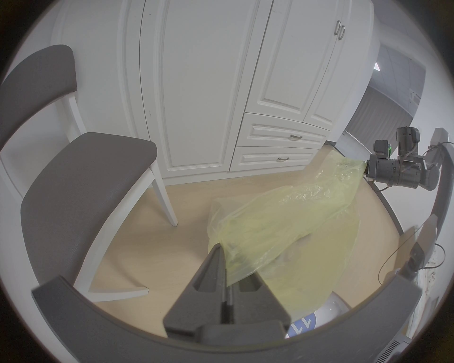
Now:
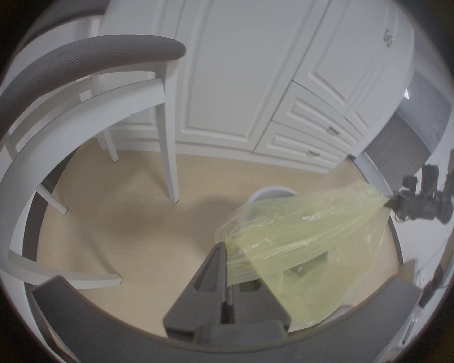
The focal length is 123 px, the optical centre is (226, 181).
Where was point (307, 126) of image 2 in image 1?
[269, 141]
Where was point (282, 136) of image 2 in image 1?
[250, 154]
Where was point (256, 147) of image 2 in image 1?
[230, 167]
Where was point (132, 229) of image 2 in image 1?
[148, 252]
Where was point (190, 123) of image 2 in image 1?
[173, 163]
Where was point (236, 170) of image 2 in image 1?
[218, 189]
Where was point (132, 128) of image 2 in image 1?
hidden
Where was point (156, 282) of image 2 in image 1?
[173, 285]
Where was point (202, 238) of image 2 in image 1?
[200, 248]
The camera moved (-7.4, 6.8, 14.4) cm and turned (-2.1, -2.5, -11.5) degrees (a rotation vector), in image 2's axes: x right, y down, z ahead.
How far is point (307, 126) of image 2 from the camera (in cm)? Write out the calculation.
In image 1: (269, 141)
Lens distortion: too large to triangulate
Depth ≈ 49.1 cm
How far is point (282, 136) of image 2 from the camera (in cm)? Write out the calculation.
In image 1: (250, 154)
Lens distortion: too large to triangulate
Depth ≈ 54.4 cm
